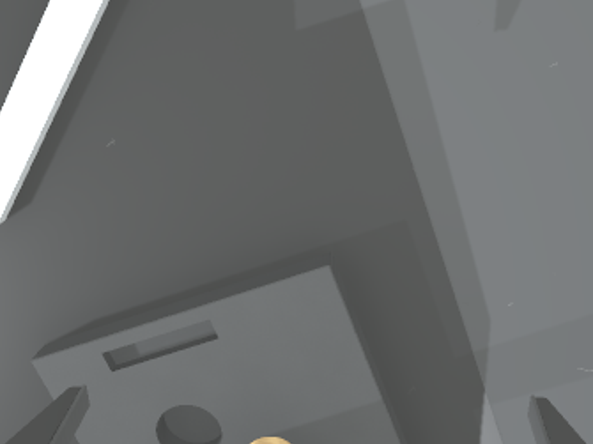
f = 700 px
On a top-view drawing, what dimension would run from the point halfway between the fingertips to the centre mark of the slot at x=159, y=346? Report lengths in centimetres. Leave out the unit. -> 6.7
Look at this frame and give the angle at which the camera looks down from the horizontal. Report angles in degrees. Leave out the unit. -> 69
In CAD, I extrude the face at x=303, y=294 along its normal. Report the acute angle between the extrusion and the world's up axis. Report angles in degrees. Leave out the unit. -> 0
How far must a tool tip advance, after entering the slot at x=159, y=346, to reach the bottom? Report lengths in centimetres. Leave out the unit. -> 0.5
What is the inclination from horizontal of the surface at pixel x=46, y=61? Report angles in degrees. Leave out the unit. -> 0
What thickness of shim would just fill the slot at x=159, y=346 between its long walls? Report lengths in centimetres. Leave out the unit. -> 0.8
